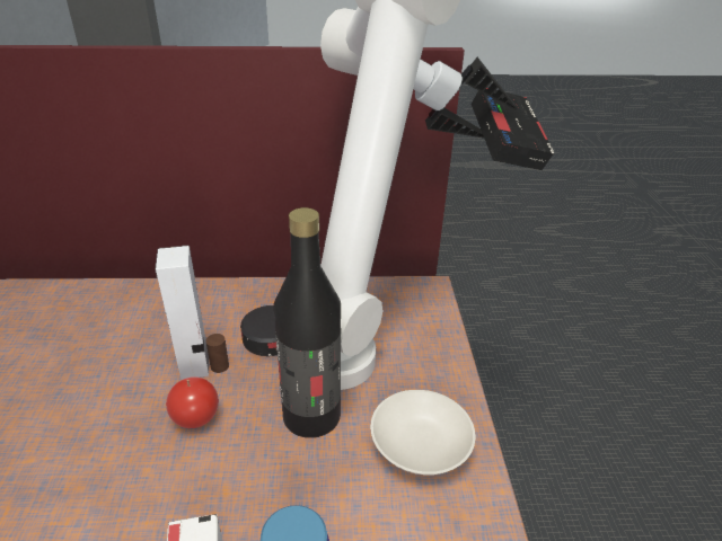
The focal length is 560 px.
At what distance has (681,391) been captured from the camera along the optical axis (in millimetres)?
1905

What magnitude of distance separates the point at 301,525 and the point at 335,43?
2.051 ft

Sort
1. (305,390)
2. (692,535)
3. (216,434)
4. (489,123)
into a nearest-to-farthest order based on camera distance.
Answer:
(305,390)
(216,434)
(489,123)
(692,535)

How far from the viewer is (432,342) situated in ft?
2.808

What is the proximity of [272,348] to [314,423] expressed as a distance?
0.158 metres

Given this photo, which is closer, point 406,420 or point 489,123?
point 406,420

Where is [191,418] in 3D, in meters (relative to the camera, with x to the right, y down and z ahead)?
(-0.208, 0.182, 0.678)

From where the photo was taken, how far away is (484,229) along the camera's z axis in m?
2.746

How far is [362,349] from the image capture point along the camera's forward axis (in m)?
0.760

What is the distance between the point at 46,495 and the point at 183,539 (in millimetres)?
326

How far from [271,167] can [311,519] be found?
68.7 centimetres

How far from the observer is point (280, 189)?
1046 millimetres

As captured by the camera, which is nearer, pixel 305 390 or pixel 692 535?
pixel 305 390

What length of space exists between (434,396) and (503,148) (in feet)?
1.332

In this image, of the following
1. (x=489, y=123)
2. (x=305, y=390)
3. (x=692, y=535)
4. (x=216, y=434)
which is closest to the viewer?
(x=305, y=390)

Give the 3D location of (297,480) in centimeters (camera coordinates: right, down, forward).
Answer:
(-7.5, 24.7, 65.4)

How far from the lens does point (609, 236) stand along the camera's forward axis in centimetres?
272.2

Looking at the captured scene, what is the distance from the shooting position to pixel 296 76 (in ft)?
3.040

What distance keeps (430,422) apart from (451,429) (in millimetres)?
30

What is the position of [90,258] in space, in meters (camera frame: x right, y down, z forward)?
(-0.545, -0.024, 1.114)

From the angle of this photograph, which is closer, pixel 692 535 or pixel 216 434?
pixel 216 434

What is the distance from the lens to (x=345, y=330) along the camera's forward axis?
2.307 ft

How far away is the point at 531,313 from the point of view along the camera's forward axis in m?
2.222
